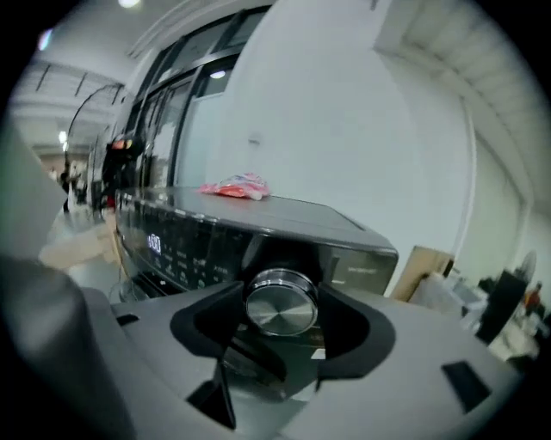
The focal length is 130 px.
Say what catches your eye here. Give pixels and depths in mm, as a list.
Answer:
- dial [280, 299]: 87 mm

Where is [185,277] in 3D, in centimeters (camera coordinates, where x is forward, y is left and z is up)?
(12.8, 10.9, -6.7)

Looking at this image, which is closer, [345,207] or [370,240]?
[370,240]

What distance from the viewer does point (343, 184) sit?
754 mm

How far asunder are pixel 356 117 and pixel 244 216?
3.325 feet

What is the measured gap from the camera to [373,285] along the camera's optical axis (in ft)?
0.362

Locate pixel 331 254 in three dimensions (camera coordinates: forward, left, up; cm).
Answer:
(10.2, -4.5, -2.8)

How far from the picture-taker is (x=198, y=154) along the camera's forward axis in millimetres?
1303

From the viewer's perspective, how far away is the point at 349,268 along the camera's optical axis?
10.1cm

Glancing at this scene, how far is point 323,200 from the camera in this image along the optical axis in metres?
0.803

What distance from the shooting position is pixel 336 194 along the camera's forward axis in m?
0.778

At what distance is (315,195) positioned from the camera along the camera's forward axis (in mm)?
808

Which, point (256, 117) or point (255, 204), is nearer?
point (255, 204)

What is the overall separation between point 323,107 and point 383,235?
95.2cm

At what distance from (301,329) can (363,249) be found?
0.084m

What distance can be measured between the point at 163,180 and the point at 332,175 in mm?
958

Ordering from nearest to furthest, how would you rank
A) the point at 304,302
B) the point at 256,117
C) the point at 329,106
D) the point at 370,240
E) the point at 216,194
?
the point at 304,302 → the point at 370,240 → the point at 216,194 → the point at 329,106 → the point at 256,117

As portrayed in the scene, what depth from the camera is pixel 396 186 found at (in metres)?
0.673
